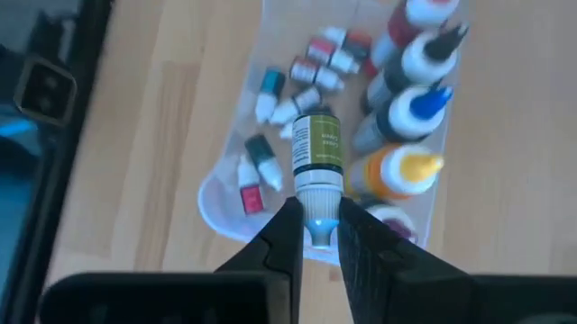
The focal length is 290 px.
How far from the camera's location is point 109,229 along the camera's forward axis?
25.0cm

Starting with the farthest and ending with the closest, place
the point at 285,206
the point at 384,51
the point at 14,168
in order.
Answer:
the point at 14,168, the point at 384,51, the point at 285,206

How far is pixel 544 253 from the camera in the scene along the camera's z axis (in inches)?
10.03

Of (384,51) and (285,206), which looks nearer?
(285,206)

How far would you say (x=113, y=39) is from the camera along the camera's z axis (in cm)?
27.4

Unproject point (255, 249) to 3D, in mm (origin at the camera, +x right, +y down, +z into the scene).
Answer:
(-7, 20, 66)

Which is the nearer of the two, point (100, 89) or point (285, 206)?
point (285, 206)

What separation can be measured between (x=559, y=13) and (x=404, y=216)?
0.296m

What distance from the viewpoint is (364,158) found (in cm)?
20.3

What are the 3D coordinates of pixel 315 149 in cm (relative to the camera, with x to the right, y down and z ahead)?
(1.0, -0.5, 10.4)

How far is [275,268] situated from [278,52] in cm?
24.9

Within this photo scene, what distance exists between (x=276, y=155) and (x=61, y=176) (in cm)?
18.9

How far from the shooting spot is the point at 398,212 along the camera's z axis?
15.9cm

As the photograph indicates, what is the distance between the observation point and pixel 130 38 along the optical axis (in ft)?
0.899

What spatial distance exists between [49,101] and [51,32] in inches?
2.44

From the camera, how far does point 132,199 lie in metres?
0.254

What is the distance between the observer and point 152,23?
10.87 inches
